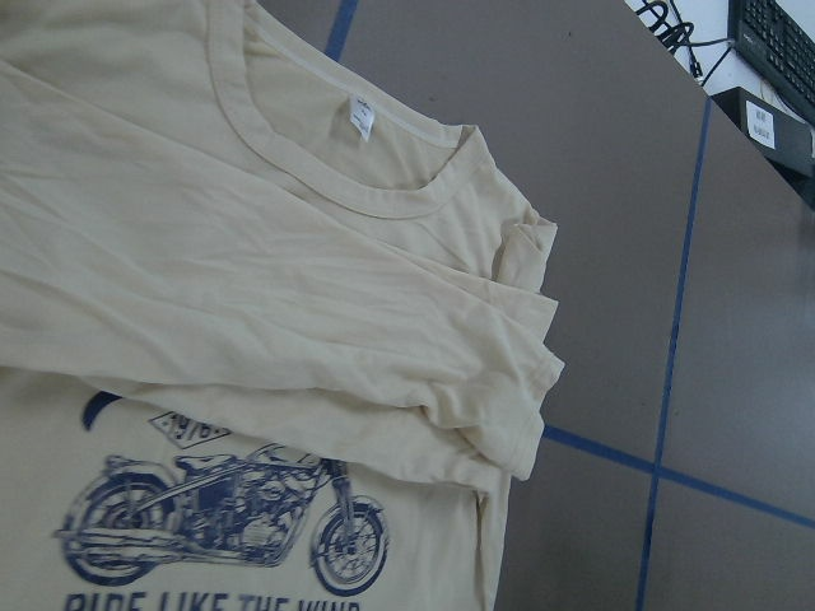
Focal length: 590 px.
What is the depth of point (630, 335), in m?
0.521
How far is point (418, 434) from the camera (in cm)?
36.1
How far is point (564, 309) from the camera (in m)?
0.470
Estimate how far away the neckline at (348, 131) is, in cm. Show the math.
Real span ~ 17.4 cm
Edges: (208, 51), (454, 192)
Apparent span = sqrt((454 - 208)**2 + (192 - 51)**2) = 284 px
Distance = focal length * real span / apparent span = 590 * 17.4 / 284 = 36.1 cm
